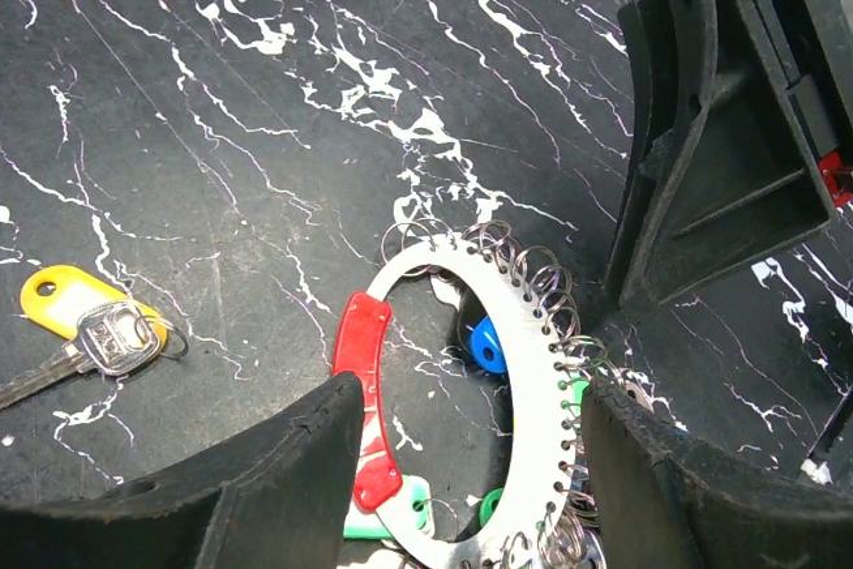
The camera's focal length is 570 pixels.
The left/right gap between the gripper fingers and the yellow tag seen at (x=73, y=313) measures 13.4 cm left.
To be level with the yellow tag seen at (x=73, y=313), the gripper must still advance 4.0 cm.
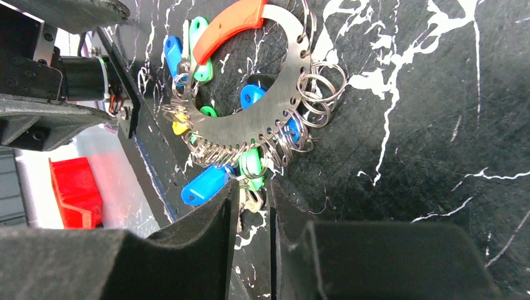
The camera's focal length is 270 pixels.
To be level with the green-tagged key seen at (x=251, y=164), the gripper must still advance 3.1 cm.
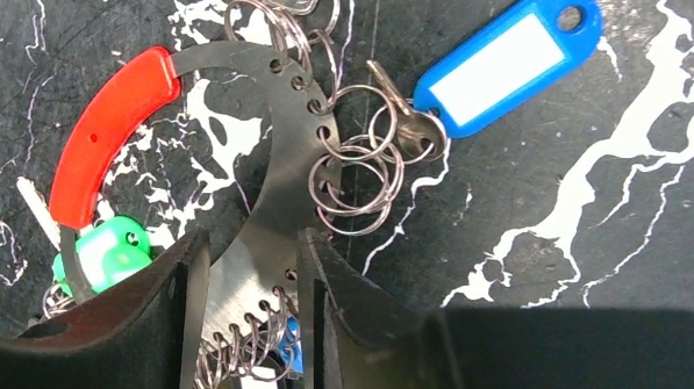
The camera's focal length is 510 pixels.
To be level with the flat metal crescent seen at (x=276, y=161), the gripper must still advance 2.4 cm.
